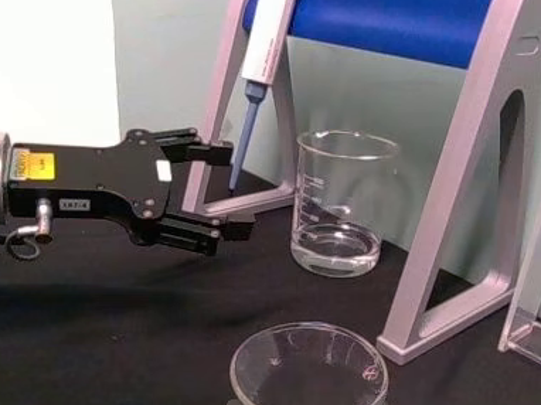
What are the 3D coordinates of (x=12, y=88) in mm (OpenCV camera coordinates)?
(-436, -192, 962)

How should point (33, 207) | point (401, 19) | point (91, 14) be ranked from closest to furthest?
point (33, 207), point (401, 19), point (91, 14)

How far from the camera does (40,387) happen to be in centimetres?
34.7

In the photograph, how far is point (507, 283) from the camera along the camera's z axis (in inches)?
18.67

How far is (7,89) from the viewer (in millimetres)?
960

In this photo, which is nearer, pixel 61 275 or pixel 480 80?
pixel 480 80

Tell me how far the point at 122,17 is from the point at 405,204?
0.650m

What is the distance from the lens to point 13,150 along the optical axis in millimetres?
343

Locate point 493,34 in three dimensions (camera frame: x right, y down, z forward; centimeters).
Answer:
(13.9, -10.5, 35.2)

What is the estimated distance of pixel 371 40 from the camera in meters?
0.433

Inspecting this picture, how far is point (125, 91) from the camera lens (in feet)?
3.395

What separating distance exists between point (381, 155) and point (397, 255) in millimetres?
109

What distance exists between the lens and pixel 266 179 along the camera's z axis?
740 millimetres

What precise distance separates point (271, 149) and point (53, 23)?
1.628 ft

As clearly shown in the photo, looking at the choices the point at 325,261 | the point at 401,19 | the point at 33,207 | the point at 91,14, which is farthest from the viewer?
the point at 91,14

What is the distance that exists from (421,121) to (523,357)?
0.240m

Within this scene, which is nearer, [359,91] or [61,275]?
[61,275]

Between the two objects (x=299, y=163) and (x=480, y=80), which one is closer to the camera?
(x=480, y=80)

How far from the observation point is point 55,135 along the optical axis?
40.62 inches

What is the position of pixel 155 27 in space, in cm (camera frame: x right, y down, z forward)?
(-18.2, -27.5, 90.3)

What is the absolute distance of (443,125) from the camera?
0.520m

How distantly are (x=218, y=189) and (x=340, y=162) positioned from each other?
0.236 meters

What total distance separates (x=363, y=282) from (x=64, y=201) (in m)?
0.276
